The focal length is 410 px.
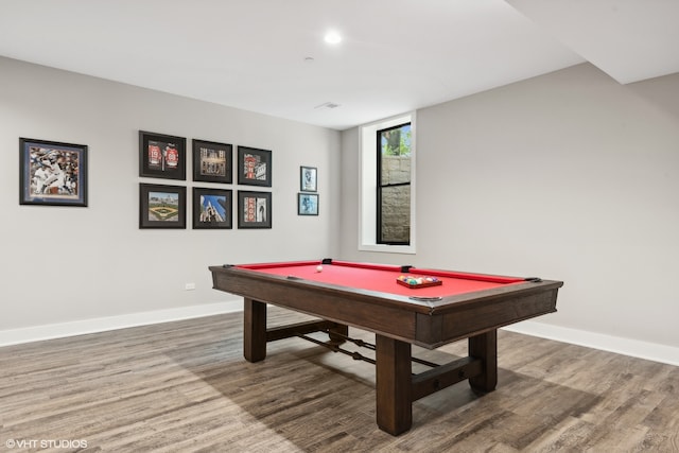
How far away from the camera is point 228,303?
5242 millimetres

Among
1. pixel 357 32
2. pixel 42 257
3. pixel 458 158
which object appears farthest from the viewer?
pixel 458 158

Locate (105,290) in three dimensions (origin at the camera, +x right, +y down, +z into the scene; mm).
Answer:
(-2501, 681, 4336)

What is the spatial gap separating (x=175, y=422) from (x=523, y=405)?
6.68ft

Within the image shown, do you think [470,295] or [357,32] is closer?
[470,295]

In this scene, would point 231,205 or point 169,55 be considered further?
point 231,205

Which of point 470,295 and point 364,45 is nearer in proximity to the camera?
point 470,295

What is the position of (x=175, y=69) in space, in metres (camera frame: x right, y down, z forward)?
(-1.64, -1.57, 4.05)

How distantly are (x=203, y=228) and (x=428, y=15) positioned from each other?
352 cm

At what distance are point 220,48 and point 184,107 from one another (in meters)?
1.59

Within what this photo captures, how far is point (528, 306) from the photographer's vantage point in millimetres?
2275

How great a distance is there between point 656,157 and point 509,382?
234 cm

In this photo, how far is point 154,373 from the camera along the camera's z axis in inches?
118

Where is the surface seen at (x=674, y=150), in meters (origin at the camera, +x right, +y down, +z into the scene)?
(2.78, -0.64, 3.37)

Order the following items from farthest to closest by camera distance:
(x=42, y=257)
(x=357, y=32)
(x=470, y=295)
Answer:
1. (x=42, y=257)
2. (x=357, y=32)
3. (x=470, y=295)

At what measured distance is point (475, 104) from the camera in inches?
186

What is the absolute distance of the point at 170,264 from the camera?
480cm

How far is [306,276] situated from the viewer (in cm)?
302

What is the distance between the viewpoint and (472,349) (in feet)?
8.95

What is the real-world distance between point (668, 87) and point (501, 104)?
1468 mm

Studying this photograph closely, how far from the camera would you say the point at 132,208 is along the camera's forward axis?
14.8 ft

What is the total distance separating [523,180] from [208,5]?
340 centimetres

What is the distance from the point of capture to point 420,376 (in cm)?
234
